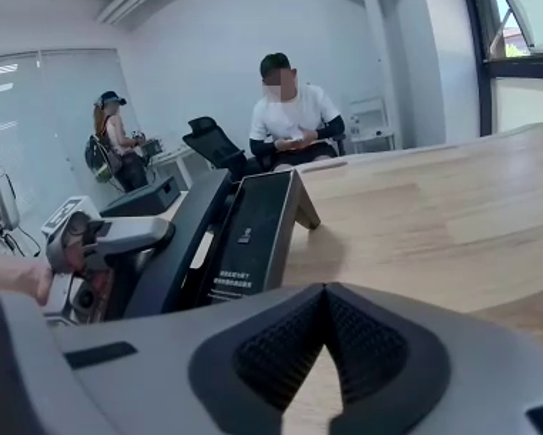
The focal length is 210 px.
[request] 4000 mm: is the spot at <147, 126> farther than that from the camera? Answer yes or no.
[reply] No
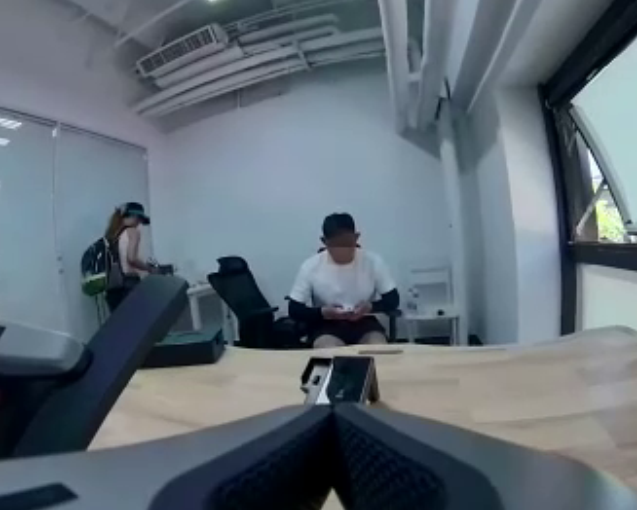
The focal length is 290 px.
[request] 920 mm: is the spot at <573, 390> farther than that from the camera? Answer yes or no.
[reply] No
